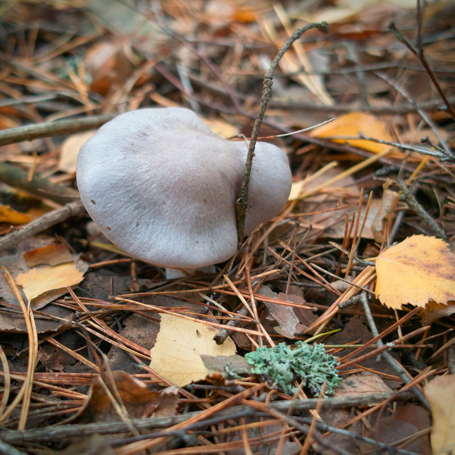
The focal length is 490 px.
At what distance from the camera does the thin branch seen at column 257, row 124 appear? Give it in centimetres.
18.8 centimetres
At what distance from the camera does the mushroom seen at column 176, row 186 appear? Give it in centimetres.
18.8 centimetres
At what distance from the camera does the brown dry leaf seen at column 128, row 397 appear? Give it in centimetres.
16.3 centimetres
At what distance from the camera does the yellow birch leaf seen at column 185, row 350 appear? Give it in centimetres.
17.4 centimetres
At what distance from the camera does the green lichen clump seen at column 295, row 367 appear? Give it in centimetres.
17.1 centimetres
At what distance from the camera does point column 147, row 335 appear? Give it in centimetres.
19.0 centimetres
